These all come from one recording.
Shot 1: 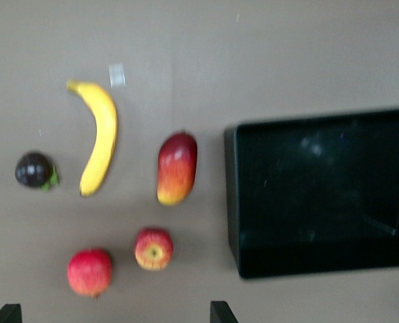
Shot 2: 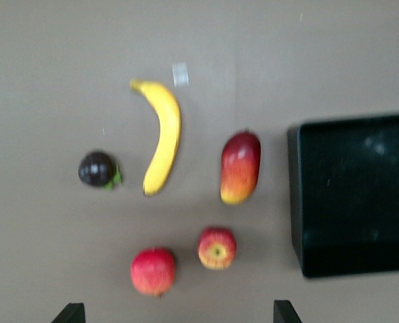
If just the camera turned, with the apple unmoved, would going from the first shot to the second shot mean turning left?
Yes
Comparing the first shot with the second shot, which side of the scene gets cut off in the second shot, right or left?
Right
